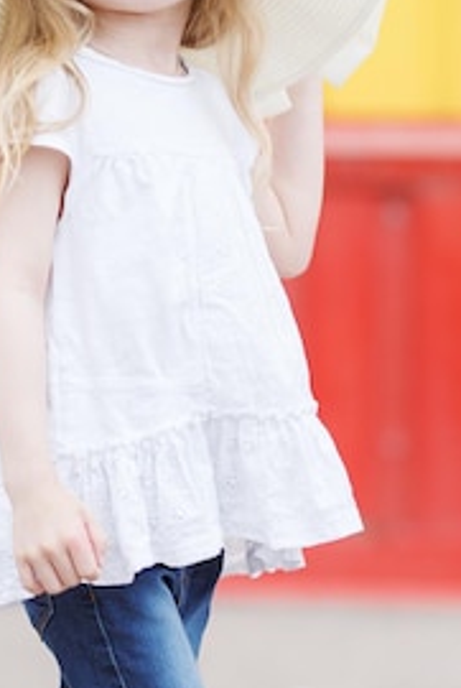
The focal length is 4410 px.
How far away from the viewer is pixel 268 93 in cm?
484

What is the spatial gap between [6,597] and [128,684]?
152 millimetres

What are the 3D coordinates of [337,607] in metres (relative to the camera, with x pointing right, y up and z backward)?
(0.23, -0.57, -9.62)

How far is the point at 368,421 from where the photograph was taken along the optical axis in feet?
32.3

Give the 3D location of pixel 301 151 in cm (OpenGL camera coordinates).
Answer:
(8, 21, -490)

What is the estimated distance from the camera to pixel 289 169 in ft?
16.0

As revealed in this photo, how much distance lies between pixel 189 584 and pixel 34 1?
25.0 inches

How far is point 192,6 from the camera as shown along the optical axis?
15.9 feet

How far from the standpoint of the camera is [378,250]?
386 inches

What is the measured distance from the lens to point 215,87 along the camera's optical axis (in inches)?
185

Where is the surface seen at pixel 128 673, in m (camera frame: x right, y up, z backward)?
(-0.10, -0.33, -4.42)

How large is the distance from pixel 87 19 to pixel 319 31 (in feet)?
1.17

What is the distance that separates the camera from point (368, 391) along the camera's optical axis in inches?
388

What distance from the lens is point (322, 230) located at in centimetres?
977

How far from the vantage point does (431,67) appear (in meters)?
10.00
